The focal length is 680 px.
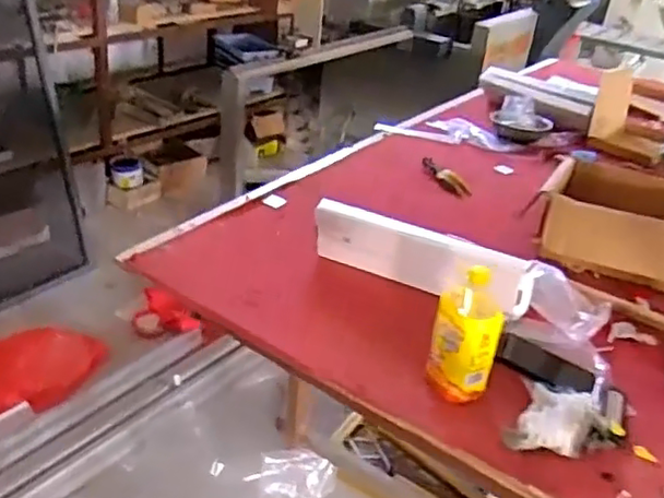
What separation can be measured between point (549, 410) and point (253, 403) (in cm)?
124.9

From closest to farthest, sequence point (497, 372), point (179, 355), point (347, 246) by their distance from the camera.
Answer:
point (497, 372) → point (347, 246) → point (179, 355)

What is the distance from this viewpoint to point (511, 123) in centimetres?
216.1

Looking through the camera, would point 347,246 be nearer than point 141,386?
Yes

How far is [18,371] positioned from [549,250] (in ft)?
4.937

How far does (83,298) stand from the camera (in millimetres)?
2315

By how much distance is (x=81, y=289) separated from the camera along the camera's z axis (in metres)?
2.320

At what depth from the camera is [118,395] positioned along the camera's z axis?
213.6 cm

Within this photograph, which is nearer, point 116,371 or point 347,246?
point 347,246

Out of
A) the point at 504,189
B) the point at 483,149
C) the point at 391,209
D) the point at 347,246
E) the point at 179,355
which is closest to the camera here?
the point at 347,246

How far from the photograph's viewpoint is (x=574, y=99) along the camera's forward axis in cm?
225.1

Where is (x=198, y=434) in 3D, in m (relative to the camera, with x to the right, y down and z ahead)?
(-0.396, 0.548, 2.019)

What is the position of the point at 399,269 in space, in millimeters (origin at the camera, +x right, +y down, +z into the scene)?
(126, 38, 1290)

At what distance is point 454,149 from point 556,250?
2.094ft

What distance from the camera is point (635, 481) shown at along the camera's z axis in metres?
0.970

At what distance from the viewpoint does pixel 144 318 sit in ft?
7.543

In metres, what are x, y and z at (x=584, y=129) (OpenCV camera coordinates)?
(0.801, -0.379, 2.182)

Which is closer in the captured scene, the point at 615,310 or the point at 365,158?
the point at 615,310

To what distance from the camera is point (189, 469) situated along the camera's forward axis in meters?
1.895

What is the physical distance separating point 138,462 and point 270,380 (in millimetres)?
475

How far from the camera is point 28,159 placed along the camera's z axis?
252.7 cm

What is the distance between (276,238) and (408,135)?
781 mm

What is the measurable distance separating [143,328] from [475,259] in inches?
54.31
